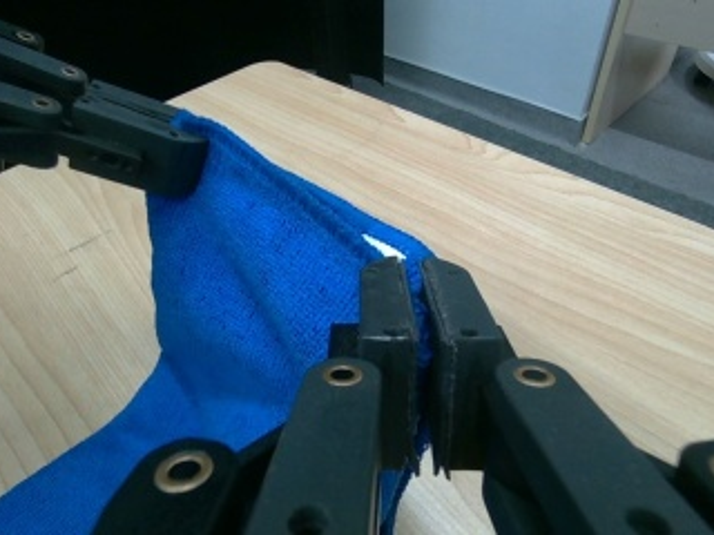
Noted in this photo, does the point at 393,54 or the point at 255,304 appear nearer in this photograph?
the point at 255,304

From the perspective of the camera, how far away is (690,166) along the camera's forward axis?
1284mm

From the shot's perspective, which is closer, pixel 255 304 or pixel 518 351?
pixel 255 304

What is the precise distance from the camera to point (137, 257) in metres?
0.328

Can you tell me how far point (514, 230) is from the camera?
31.8 cm

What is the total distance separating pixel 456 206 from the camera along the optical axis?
1.114ft

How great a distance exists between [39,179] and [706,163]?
151.8cm

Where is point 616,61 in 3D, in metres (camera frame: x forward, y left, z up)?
(1.255, -0.688, 0.546)

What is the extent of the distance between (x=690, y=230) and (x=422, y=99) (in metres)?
1.481

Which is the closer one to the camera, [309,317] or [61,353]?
[309,317]

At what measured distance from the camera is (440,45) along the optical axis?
5.241ft

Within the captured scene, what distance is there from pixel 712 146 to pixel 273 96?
1401mm

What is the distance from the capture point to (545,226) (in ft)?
1.047

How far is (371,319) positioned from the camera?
7.8cm

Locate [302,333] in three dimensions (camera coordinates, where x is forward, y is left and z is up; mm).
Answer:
(119, 13, -16)

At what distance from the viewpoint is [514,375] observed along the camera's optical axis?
0.066 m

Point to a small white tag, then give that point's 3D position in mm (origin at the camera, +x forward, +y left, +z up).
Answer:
(378,244), at (112, -5, 5)

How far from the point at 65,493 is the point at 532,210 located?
0.304 m
